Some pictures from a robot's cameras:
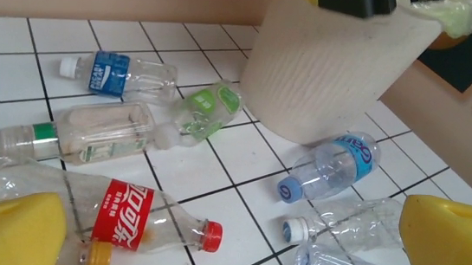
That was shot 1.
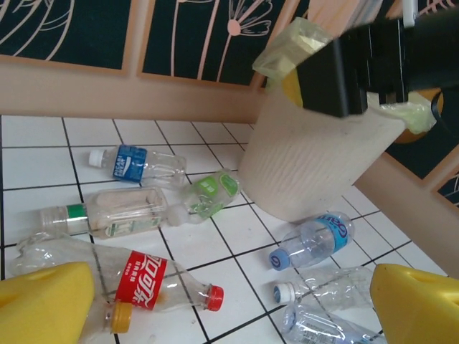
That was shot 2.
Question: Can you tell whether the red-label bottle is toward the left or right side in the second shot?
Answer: left

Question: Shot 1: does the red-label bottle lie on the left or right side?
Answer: left

